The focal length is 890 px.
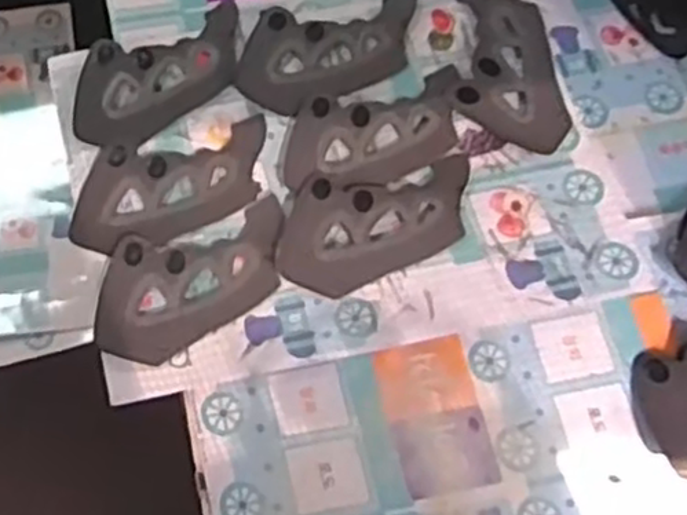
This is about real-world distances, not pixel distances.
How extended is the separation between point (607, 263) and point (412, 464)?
0.285 m

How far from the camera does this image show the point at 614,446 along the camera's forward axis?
0.890 meters

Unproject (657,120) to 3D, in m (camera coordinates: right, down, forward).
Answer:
(0.329, -0.146, 1.039)

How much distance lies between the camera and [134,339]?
83.4 centimetres

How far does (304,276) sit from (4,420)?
1.251 meters

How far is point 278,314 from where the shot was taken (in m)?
0.870

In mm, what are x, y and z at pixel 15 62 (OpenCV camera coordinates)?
(-516, -309, 1354)

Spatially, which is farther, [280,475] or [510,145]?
[510,145]

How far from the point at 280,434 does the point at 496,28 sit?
1.675 ft

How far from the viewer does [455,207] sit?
93.7cm

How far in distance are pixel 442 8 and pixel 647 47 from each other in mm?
229

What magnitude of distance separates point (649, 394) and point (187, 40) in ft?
1.935

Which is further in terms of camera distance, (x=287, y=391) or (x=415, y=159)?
(x=415, y=159)

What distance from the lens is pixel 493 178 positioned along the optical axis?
0.972m

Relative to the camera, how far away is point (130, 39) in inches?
37.77

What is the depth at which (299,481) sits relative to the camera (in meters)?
0.824

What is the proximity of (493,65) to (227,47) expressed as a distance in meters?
0.285

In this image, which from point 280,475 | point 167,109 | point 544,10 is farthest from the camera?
point 544,10

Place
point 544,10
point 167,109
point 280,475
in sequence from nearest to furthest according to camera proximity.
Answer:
point 280,475 → point 167,109 → point 544,10

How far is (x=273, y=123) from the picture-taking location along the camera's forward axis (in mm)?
951

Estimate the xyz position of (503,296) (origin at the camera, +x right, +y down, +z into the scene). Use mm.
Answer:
(151, 39, 915)

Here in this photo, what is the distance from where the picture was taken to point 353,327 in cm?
87.8

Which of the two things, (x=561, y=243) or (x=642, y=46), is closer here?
(x=561, y=243)
